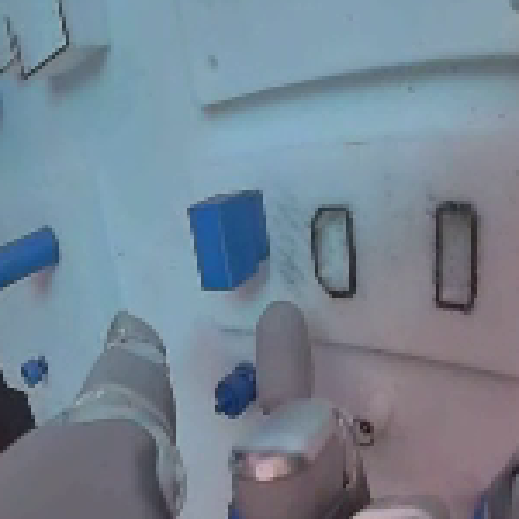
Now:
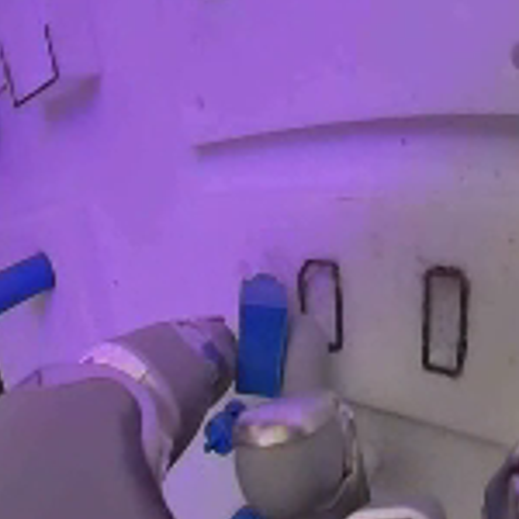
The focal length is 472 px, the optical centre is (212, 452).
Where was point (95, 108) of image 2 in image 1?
[103, 79]
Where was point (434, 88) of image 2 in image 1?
[439, 34]
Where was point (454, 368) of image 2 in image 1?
[466, 303]
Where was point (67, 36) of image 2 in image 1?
[78, 6]
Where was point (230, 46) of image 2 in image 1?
[242, 6]
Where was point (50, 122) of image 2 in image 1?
[56, 97]
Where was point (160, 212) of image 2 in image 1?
[169, 176]
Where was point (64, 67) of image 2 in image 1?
[74, 35]
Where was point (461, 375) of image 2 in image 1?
[473, 309]
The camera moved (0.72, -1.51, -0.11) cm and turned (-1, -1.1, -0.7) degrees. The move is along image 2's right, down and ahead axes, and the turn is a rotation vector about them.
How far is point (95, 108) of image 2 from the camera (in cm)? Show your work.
Match in image 1: (103, 79)
Lens distortion: too large to triangulate
Estimated depth ≈ 16.7 cm
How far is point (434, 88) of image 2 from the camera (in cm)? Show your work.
Match in image 1: (439, 34)
Lens distortion: too large to triangulate
Estimated depth ≈ 8.6 cm
